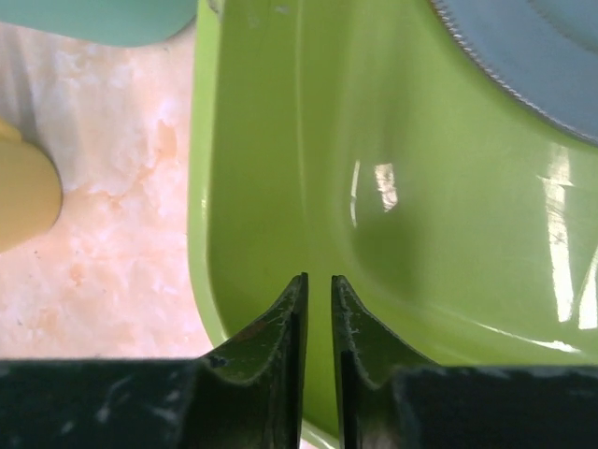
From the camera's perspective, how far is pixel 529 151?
15.9 centimetres

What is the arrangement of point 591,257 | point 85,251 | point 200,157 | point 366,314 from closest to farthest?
point 366,314
point 200,157
point 591,257
point 85,251

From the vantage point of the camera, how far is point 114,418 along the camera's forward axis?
33mm

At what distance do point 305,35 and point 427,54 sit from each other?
0.06m

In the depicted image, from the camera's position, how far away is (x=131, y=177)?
23.7 cm

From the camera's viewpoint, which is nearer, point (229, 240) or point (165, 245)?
point (229, 240)

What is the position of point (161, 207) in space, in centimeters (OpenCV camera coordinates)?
(-7.7, -1.0, 23.3)

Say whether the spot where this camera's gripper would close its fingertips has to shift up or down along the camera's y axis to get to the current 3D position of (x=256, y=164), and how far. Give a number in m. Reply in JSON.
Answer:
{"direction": "up", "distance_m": 0.043}

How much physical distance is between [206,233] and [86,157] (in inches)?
6.21

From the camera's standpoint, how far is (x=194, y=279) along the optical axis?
0.13 m

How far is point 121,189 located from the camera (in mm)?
242

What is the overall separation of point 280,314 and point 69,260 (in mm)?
218

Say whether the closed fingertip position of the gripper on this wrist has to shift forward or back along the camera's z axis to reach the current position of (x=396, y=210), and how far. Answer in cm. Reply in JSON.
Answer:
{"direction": "forward", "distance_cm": 3.5}

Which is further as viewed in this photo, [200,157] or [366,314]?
[200,157]

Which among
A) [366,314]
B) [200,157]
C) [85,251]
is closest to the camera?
[366,314]

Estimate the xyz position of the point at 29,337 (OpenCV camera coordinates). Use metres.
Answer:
(-0.189, 0.080, 0.297)

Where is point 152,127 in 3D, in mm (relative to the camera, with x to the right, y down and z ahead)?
(-79, -52, 226)

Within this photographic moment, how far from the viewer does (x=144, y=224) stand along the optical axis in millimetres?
240

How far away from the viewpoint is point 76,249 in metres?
0.26

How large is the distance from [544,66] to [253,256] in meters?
0.13

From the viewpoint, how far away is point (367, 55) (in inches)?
6.88

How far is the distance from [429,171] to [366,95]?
0.04 metres

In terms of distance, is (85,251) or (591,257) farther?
(85,251)

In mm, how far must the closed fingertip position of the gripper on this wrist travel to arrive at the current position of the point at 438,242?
65

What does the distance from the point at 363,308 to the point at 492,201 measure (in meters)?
0.10

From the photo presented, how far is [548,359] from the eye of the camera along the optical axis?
0.17 meters

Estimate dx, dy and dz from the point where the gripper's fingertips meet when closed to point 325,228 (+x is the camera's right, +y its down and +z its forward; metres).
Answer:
(0.005, -0.020, 0.038)
